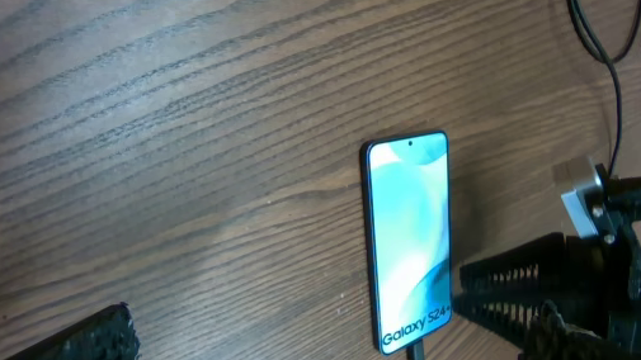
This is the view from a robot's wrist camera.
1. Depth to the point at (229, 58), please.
Somewhere near 21.7 centimeters.
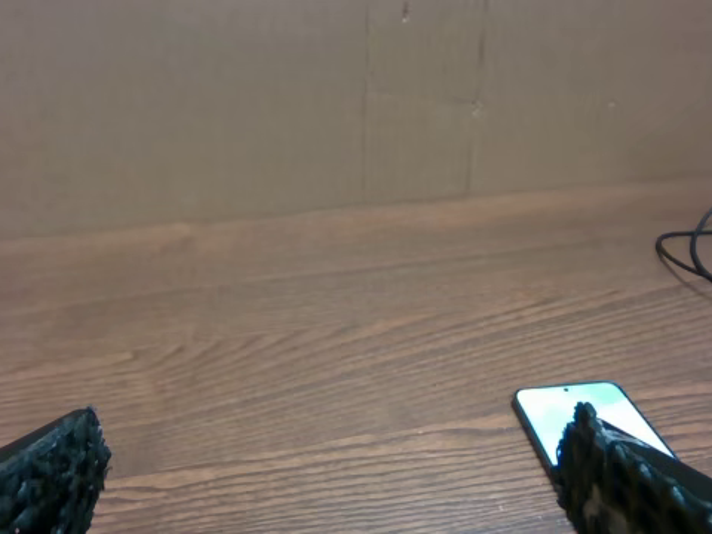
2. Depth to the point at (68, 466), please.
Somewhere near 8.2 centimeters.
